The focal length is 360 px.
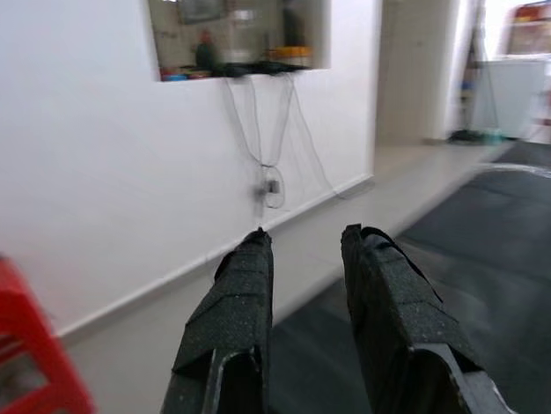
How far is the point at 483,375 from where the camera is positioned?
0.057m

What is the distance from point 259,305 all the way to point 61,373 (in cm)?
105.8

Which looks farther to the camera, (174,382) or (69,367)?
(69,367)

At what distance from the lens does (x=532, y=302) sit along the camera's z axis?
1.131 feet

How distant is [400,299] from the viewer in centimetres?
6.7

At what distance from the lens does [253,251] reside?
0.086 metres

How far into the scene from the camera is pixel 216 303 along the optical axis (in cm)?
6.8

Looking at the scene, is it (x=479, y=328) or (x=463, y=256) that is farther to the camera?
(x=463, y=256)

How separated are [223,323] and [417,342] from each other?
3.4 cm

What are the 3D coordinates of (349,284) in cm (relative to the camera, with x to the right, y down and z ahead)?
(1.9, 2.0, 9.2)

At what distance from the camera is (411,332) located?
0.199 ft

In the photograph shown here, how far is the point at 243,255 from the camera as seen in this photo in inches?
3.28

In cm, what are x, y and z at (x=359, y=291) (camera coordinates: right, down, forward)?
(2.0, 2.0, 8.3)

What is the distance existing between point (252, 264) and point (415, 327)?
0.036 metres

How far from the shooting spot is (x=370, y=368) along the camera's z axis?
0.076m

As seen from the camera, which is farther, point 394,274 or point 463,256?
point 463,256

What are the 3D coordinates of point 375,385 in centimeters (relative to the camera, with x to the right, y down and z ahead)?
(2.1, 3.7, 7.3)

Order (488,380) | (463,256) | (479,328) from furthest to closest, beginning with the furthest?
1. (463,256)
2. (479,328)
3. (488,380)

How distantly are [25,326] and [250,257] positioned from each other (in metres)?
0.970

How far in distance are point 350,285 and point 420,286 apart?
0.92 inches

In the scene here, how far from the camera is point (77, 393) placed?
934 millimetres

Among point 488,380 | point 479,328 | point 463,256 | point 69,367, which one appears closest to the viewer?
point 488,380
